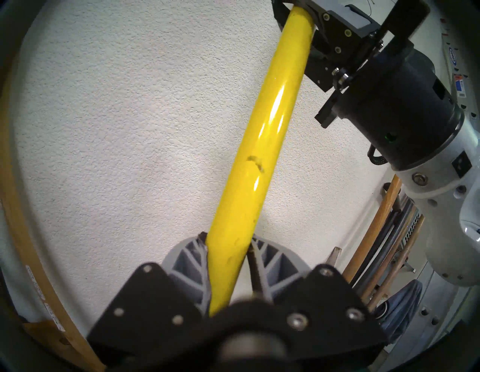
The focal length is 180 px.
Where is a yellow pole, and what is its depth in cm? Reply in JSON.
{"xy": [259, 146], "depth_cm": 10.6}
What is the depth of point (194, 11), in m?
0.199
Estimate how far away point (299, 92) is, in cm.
31.1
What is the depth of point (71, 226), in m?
0.219
